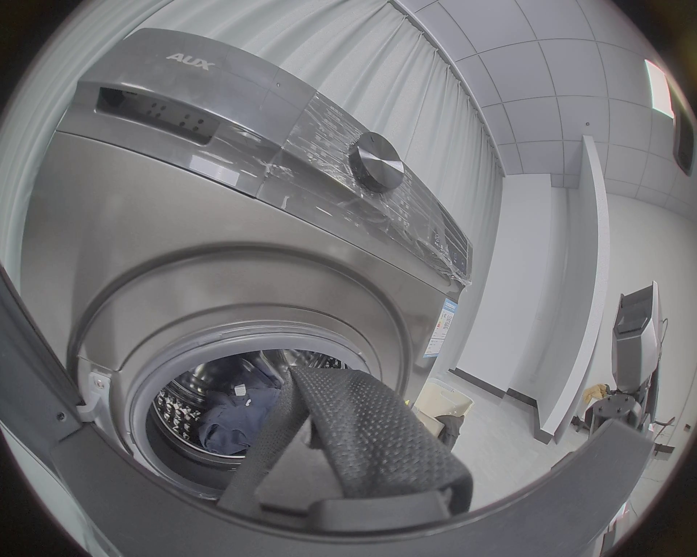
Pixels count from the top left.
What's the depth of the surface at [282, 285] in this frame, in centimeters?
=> 15.5
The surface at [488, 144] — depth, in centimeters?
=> 164.5
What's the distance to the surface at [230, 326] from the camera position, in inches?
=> 5.3
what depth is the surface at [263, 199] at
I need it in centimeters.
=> 12.0
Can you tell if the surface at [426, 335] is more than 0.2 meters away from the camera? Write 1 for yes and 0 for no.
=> 1
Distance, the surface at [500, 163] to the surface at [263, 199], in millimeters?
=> 3191
